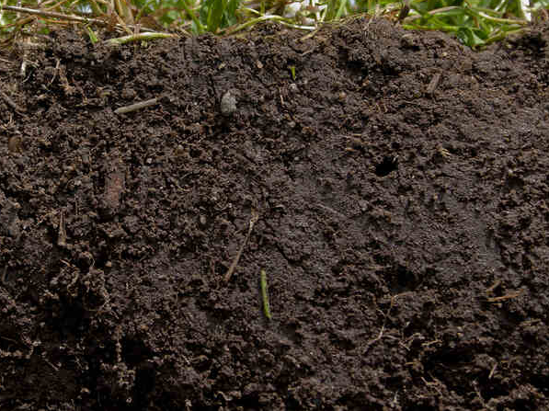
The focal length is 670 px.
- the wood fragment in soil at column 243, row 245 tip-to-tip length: 1.9 cm
